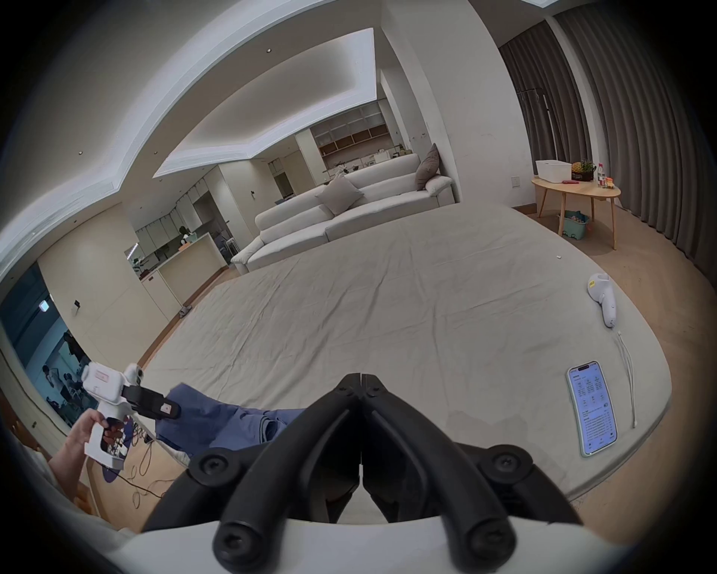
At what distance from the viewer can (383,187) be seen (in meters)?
2.246

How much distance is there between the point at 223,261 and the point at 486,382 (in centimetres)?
523.6

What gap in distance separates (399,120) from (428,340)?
405.9cm

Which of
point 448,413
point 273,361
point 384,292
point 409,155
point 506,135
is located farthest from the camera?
point 409,155

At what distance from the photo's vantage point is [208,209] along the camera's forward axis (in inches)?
190.13

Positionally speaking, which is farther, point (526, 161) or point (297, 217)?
point (297, 217)

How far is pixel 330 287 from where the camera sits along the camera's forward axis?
27.93 inches

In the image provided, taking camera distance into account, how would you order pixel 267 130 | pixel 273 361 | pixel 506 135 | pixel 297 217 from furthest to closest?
pixel 267 130 > pixel 297 217 > pixel 506 135 > pixel 273 361

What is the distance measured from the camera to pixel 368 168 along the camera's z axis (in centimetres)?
230.5

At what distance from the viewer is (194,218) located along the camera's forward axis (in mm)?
4655

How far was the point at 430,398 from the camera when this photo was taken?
0.298m

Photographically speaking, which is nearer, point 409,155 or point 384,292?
point 384,292

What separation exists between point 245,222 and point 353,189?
3681 millimetres

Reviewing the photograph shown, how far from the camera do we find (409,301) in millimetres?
508

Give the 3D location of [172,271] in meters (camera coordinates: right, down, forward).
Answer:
(-3.466, -0.301, 2.981)

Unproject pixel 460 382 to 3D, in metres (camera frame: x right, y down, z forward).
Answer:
(0.167, 0.154, 0.299)

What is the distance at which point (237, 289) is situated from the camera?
1134 mm

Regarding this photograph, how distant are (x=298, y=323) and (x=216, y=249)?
15.578ft

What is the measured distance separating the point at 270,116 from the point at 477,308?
515.8cm

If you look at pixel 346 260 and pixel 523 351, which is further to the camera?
pixel 346 260

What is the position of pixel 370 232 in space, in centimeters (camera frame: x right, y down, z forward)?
(6.4, -27.6, 105.3)

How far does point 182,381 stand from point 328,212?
7.521 feet

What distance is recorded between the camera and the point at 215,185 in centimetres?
412.6
